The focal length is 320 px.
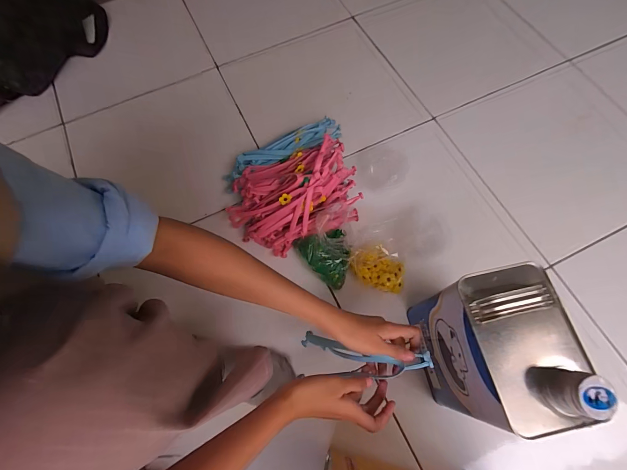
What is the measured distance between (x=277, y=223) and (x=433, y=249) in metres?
0.30

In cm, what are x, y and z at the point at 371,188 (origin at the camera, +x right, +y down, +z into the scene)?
(12.0, -9.7, 66.0)

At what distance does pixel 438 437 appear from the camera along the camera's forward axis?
501 millimetres

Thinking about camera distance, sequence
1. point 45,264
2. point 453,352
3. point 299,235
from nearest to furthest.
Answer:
point 45,264, point 453,352, point 299,235

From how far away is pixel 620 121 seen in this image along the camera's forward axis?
2.449 feet

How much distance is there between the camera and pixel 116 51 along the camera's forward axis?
0.86 meters

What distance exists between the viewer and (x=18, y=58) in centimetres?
71.1

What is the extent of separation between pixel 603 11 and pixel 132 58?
4.488 ft

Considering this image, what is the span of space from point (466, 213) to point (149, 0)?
102.5cm

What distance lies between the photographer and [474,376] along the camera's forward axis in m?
0.37

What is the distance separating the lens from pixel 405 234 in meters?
0.61

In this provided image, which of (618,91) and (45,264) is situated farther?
(618,91)

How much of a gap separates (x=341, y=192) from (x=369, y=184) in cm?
8.8

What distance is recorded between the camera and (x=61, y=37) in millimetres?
741

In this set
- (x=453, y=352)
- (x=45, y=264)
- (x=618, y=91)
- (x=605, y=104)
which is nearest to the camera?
(x=45, y=264)

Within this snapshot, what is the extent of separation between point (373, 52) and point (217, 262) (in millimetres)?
779

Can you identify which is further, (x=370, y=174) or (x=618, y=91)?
(x=618, y=91)

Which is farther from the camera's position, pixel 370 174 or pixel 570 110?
pixel 570 110

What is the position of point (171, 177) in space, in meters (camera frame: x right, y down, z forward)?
(-0.347, -0.141, 0.772)

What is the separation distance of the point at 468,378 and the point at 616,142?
0.77m

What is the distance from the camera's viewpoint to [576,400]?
295 mm

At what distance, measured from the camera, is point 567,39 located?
3.203 feet

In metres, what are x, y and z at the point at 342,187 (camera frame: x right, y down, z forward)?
(0.055, -0.092, 0.614)
